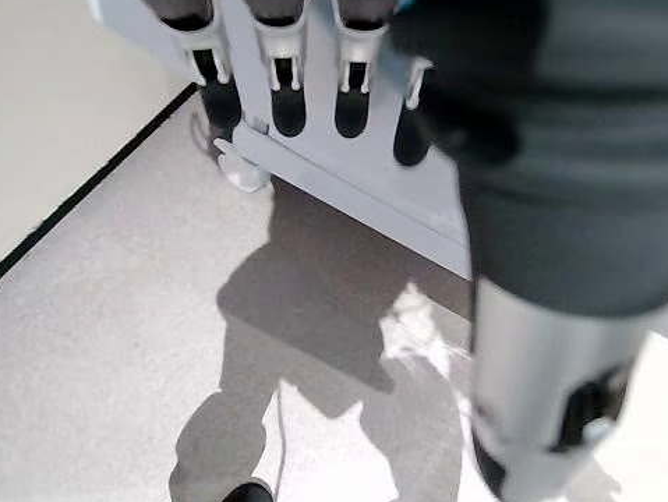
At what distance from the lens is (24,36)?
1.638 ft

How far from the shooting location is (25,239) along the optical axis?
651mm

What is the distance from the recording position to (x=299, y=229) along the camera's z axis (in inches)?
30.40

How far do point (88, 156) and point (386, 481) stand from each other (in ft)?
2.224

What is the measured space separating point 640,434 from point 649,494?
91 mm

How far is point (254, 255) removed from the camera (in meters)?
0.729

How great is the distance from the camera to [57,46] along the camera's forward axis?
54.6cm

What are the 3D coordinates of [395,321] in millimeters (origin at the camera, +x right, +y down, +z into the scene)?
(105, 121, 728)

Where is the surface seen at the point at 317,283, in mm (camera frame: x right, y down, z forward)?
(-29, 56, 730)

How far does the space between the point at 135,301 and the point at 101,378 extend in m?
0.120

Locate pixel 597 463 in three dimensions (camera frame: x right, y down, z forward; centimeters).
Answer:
(41.3, 33.5, 67.8)

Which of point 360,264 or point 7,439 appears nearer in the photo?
point 7,439

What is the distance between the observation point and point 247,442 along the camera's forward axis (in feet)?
1.928

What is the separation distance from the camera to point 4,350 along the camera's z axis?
575 mm

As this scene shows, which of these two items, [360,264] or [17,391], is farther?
[360,264]

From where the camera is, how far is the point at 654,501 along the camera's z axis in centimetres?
66.7

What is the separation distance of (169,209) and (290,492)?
48.8cm

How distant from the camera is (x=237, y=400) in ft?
2.007

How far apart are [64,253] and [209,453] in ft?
1.246

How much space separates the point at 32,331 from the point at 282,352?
35.5 centimetres
